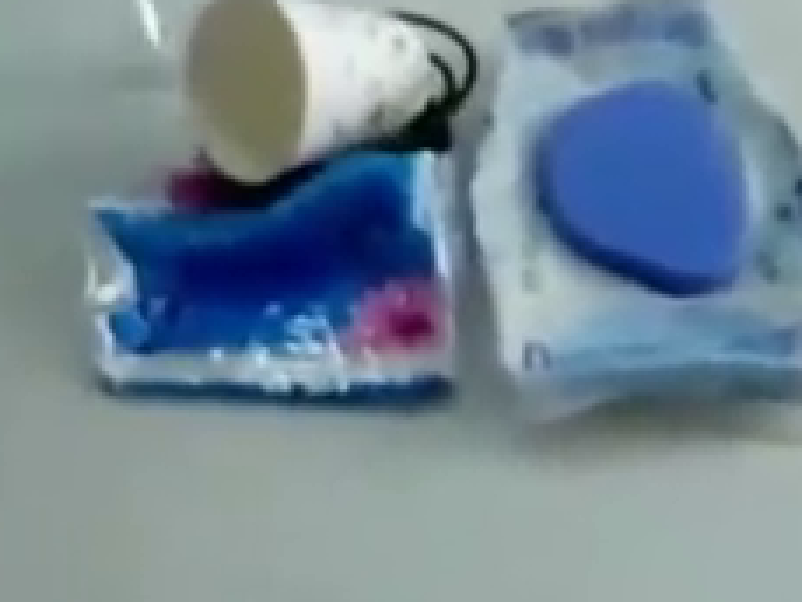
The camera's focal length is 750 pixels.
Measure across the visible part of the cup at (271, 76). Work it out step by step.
True span ≈ 9.0 cm
Opposite edges: (190, 108), (406, 25)
Apparent span = √((406 - 190)² + (108 - 25)²) = 231 px
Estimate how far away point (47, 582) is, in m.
0.196
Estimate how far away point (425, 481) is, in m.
0.206
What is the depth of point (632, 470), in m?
0.196
